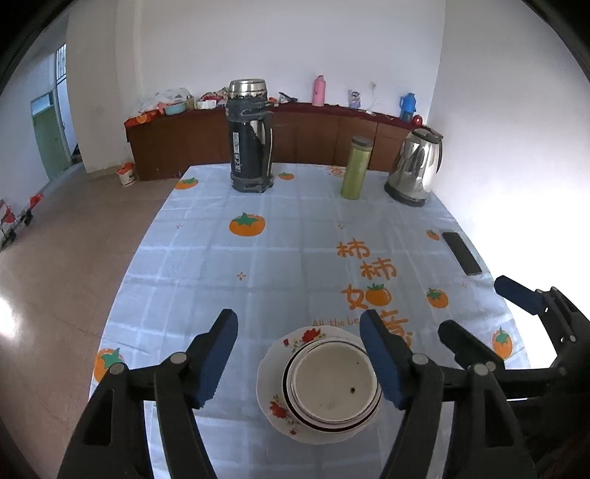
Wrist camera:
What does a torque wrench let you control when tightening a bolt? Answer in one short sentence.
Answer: It lets you control how much turning force is applied to the bolt.
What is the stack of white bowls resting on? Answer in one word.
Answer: Plate
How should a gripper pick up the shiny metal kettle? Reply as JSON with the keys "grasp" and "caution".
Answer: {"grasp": "hold it by the handle", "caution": "keep it upright in case it holds hot water"}
Tell me how much more distant the table at pixel column 287, row 258 is than the floral-rimmed plate at pixel column 270, row 395. Roughly is fine.
Answer: 0.22 m
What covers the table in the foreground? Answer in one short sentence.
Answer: A pale tablecloth printed with orange fruit and writing covers it.
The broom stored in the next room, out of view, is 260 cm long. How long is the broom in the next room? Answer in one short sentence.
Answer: The broom is 260 cm long.
